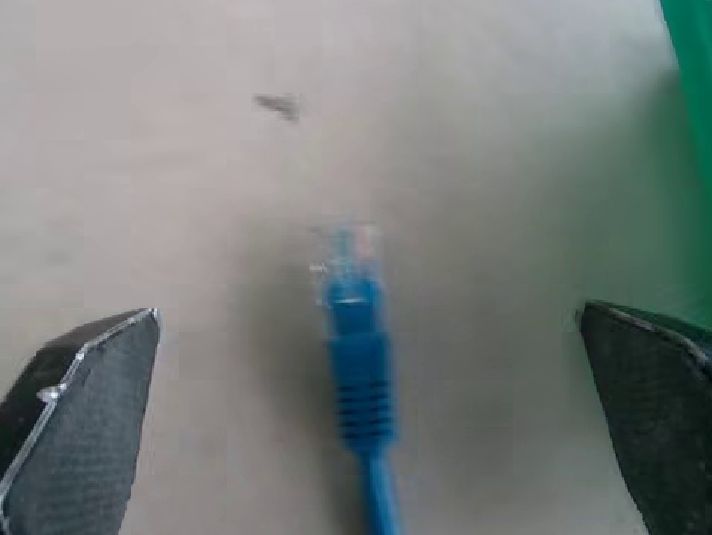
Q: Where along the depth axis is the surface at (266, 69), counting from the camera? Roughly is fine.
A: 5 in
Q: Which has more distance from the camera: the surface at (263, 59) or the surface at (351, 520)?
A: the surface at (263, 59)
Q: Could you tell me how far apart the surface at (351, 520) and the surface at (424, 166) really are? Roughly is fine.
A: 3 in
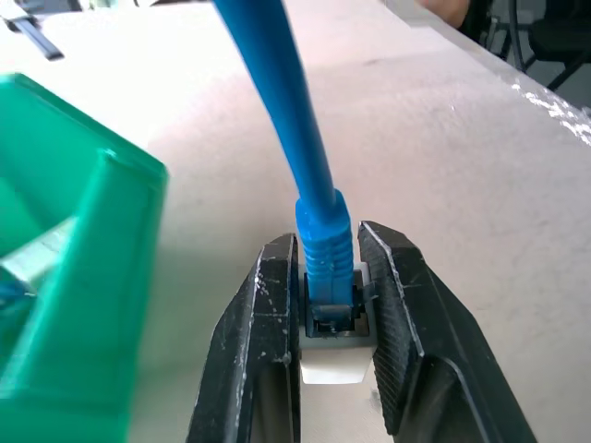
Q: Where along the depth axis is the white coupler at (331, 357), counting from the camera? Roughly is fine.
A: 3 in
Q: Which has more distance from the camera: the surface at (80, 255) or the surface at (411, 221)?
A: the surface at (411, 221)
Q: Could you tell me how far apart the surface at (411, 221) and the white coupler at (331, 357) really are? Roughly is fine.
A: 4 in
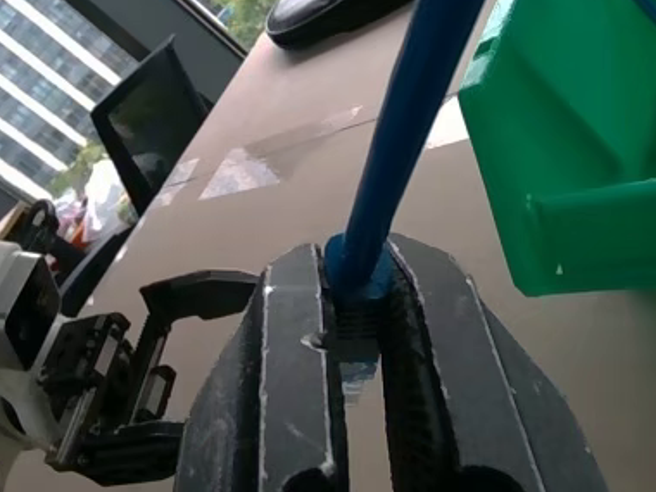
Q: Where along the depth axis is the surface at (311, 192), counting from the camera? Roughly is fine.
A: 18 in
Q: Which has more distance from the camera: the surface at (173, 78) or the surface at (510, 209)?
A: the surface at (173, 78)
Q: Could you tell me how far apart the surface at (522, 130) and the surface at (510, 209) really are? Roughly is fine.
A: 1 in
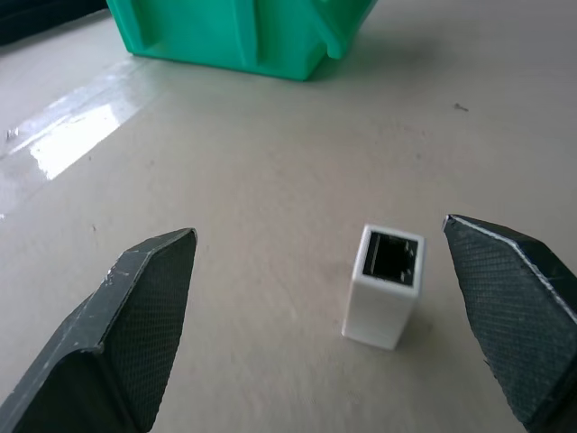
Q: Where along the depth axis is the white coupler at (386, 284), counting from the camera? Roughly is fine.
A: 4 in
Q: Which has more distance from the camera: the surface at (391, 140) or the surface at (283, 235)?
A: the surface at (391, 140)
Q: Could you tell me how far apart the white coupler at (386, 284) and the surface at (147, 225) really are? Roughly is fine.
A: 4 in
